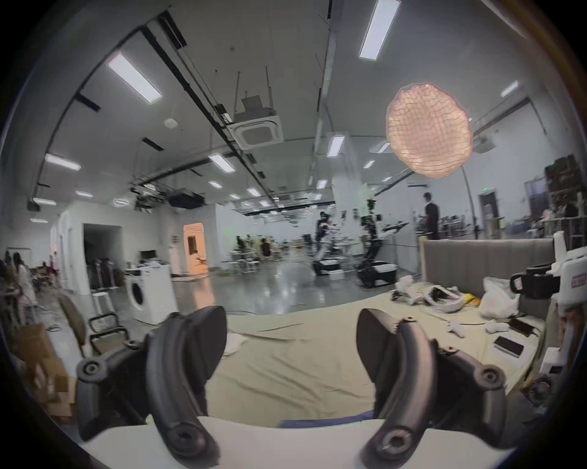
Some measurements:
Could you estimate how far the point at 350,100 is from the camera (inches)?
Roughly 171.6 inches from the viewpoint.
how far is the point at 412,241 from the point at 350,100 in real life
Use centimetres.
That's roughly 482.7 centimetres.
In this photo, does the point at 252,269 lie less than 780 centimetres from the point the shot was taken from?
yep
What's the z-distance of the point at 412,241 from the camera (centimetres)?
About 265.9 centimetres.
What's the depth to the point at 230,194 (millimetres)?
About 7850 millimetres.
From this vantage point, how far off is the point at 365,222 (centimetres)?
292.9 centimetres from the camera.
